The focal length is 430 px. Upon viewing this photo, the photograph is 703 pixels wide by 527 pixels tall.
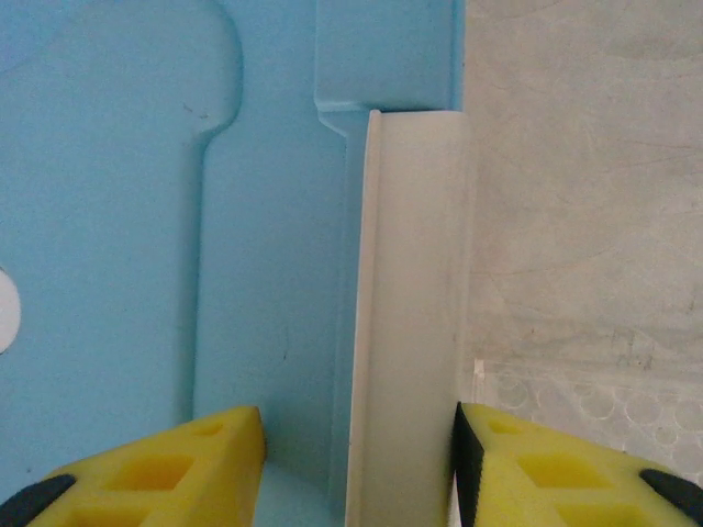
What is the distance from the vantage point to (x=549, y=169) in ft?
0.77

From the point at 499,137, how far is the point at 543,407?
15.2 centimetres

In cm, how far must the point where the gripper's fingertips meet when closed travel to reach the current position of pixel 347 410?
0.9

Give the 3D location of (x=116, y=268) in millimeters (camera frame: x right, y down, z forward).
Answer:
(-58, 1, 108)

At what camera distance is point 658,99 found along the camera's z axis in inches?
8.65

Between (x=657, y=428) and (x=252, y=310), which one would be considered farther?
(x=657, y=428)

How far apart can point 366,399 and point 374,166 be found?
0.147ft

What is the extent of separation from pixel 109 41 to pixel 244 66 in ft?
0.13

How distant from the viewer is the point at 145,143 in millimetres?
104

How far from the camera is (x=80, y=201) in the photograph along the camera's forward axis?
111 millimetres

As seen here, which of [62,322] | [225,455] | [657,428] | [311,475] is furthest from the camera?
[657,428]

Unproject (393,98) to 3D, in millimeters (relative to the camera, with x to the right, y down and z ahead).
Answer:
(9, -32, 82)

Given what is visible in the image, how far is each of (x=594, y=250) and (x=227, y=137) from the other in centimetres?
20.7

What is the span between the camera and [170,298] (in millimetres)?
103

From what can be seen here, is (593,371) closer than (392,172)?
No

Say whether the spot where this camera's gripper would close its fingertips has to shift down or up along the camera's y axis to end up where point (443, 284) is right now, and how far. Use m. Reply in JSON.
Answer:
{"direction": "up", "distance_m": 0.031}

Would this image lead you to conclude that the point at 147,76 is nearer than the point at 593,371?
Yes

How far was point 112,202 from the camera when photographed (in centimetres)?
10.8

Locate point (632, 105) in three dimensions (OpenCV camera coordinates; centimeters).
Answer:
(14.9, -8.3, 22.3)

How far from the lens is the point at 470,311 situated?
24.8 cm

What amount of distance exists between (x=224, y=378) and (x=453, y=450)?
52 mm

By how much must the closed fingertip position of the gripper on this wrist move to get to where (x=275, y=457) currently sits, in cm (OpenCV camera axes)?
(-1.7, 0.7, 0.1)

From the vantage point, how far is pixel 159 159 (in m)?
0.10

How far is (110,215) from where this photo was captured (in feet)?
0.35

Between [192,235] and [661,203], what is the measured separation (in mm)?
232

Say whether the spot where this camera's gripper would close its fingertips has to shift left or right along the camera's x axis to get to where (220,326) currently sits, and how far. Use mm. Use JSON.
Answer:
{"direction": "left", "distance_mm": 30}

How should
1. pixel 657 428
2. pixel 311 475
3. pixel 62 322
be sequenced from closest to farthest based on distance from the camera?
pixel 311 475
pixel 62 322
pixel 657 428
